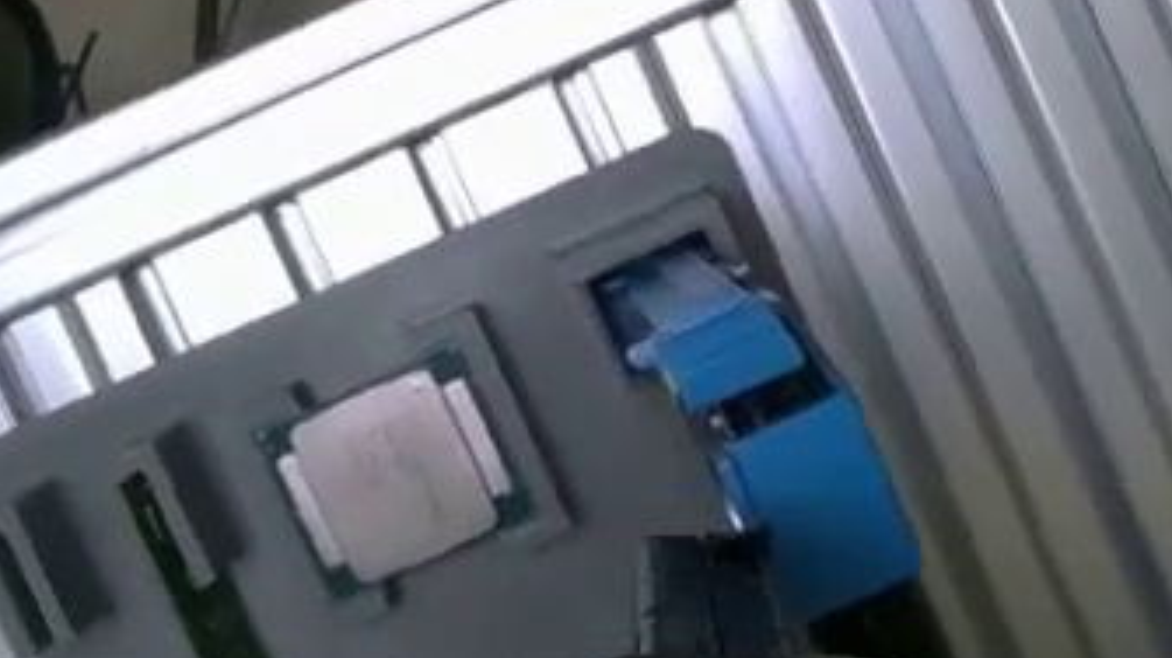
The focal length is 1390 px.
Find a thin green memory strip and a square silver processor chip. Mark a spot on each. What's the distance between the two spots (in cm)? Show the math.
Thin green memory strip: pixel (229, 652), depth ≈ 32.7 cm
Square silver processor chip: pixel (393, 470), depth ≈ 32.4 cm
Gap in the image plane ≈ 5.9 cm
Depth gap = 32.7 - 32.4 = 0.3 cm
Total distance = √(gap in the image plane² + depth gap²) = √(5.9² + 0.3²) = 5.9 cm
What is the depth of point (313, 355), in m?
0.34
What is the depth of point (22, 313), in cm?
34.6
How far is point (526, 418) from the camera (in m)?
0.33
